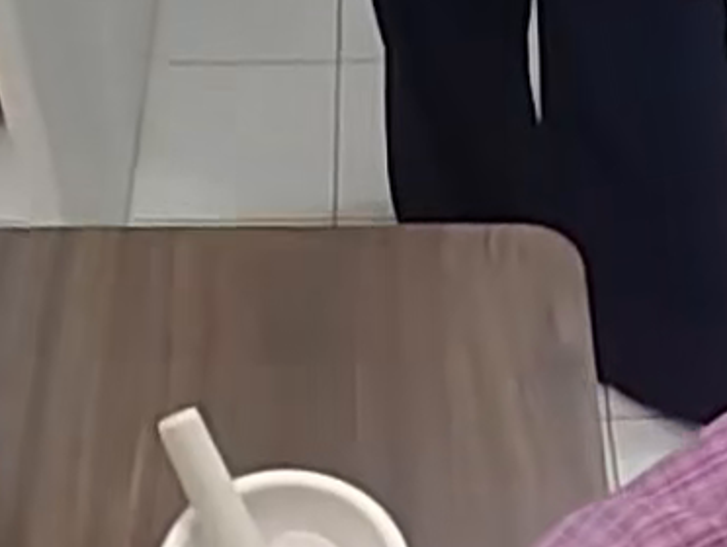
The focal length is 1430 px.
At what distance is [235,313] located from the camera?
69.0 cm

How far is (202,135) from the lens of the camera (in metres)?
1.843

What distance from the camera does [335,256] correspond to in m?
0.715

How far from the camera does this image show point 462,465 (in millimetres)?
648

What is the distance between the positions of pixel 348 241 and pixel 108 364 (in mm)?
136

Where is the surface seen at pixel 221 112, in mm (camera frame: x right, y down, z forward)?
(-187, -212, 1884)

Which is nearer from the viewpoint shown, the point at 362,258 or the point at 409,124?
the point at 362,258

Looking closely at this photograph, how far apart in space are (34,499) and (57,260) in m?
0.147

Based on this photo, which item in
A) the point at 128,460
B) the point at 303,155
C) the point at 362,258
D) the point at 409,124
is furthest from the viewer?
the point at 303,155

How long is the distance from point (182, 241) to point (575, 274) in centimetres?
20.2

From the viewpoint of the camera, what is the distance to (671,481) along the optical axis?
49.5cm

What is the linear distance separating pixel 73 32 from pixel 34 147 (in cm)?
14.2

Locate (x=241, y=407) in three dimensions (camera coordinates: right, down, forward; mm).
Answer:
(-56, 61, 653)

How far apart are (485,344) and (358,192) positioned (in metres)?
1.266

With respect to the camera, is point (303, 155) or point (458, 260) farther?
point (303, 155)

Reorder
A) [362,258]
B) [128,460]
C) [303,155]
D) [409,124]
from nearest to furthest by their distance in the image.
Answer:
[128,460]
[362,258]
[409,124]
[303,155]

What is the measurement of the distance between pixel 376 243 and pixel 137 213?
1098 mm

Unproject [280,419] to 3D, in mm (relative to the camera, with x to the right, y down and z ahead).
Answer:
(-38, 67, 651)

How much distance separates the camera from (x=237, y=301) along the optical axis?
2.295ft

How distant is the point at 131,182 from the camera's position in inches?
68.77

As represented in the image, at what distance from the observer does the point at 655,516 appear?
1.387 ft

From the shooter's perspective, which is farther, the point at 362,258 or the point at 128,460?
the point at 362,258

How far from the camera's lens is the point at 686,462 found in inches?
19.42
